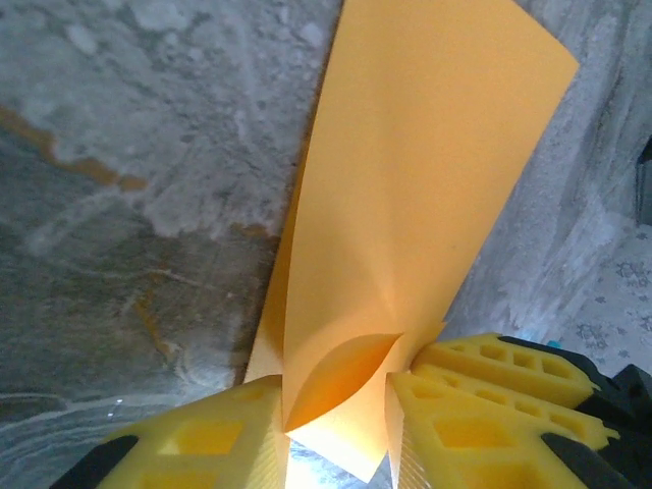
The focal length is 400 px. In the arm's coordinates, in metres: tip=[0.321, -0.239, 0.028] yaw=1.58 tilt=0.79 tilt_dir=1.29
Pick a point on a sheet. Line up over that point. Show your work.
Sheet: pixel (428, 173)
Going straight down, the gripper lands at: (305, 366)
Error right in the image ≈ 0.044 m
Error up in the image ≈ 0.038 m
Image right, in the arm's axes = (cos(yaw), sin(yaw)) = (cos(1.58), sin(1.58)) = (-0.009, 1.000)
Image up, in the arm's axes = (-sin(yaw), cos(yaw)) = (-1.000, -0.009)
Move = error right * image right + error up * image up = 0.044 * (-0.009, 1.000) + 0.038 * (-1.000, -0.009) = (-0.038, 0.044) m
Target = tip + move = (0.321, -0.239) + (-0.038, 0.044) = (0.283, -0.195) m
Distance to move = sqrt((-0.038)^2 + 0.044^2) = 0.058 m
Lined up before the move (within 0.02 m)? 0.058 >= 0.02, so no
